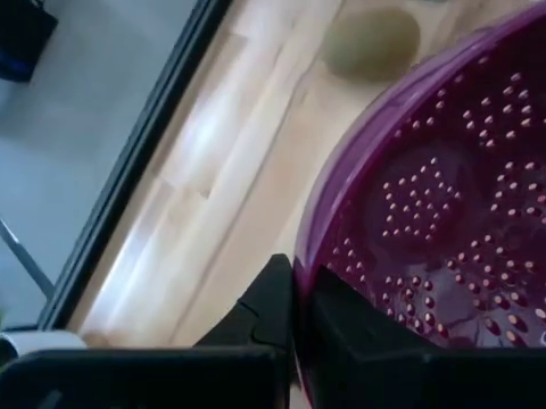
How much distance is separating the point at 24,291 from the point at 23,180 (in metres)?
0.654

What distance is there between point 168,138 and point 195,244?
0.127 m

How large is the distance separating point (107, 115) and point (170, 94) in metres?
1.657

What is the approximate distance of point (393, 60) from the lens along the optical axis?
0.270 m

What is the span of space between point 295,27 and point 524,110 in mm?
271

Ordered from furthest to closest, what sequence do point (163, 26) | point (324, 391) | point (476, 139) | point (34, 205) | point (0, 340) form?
point (34, 205) > point (163, 26) > point (0, 340) > point (476, 139) > point (324, 391)

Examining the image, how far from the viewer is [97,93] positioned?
6.285 ft

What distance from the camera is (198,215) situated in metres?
0.358

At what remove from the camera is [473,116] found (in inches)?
5.07

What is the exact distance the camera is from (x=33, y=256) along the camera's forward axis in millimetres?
1877

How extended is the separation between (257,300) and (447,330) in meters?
0.100

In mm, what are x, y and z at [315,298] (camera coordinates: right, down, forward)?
(9, 20, 80)

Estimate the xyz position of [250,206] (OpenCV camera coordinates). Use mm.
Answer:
(-21, 2, 333)

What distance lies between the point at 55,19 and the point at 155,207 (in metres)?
2.499

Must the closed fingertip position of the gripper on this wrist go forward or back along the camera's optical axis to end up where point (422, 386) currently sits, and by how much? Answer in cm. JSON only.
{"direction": "back", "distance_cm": 7.0}

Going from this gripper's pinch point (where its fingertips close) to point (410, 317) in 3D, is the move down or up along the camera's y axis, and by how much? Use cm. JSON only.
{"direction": "down", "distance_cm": 2.4}

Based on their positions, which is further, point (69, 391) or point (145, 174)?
point (145, 174)

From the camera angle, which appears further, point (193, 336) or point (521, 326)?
point (193, 336)

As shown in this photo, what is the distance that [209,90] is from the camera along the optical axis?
1.266 feet

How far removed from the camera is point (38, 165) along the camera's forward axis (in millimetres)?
2035

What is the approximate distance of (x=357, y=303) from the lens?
0.076 meters

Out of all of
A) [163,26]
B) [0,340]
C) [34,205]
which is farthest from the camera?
[34,205]

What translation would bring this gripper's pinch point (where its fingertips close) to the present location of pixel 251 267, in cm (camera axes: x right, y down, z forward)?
(-2.5, 3.5, 21.0)

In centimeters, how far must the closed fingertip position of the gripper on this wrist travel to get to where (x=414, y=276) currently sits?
6.2

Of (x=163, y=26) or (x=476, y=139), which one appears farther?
(x=163, y=26)

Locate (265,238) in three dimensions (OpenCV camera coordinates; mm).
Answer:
(-7, 29, 320)

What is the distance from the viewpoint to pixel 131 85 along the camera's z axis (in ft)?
5.905
